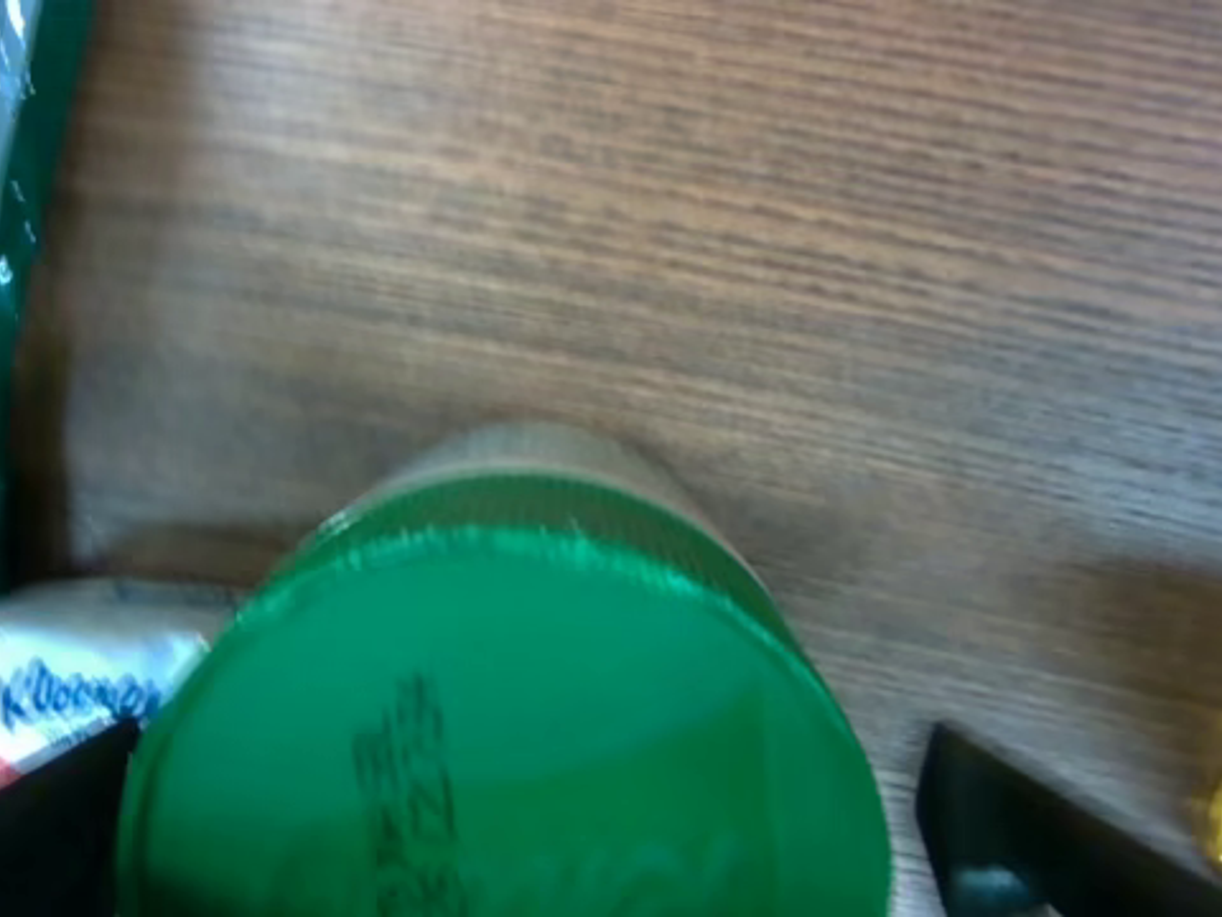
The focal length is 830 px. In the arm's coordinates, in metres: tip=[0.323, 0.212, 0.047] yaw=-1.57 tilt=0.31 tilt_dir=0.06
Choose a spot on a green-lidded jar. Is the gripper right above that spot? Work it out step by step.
Green-lidded jar: at (492, 689)
Spot straight below the gripper: (529, 760)
Offset right in the picture ≈ -0.002 m
Offset up in the picture ≈ 0.020 m
Picture right, in the arm's axes = (cos(yaw), sin(yaw)) = (cos(-1.57), sin(-1.57)) = (0.001, -1.000)
Picture up, in the arm's axes = (-sin(yaw), cos(yaw)) = (1.000, 0.001)
Move = offset right × picture right + offset up × picture up = -0.002 × (0.001, -1.000) + 0.020 × (1.000, 0.001) = (0.020, 0.002) m
New position = tip + move = (0.323, 0.212) + (0.020, 0.002) = (0.343, 0.214) m
Distance to move = √(0.020² + 0.002²) = 0.02010 m
Lined up (within 0.02 m)? 0.02010 ≥ 0.02, so no
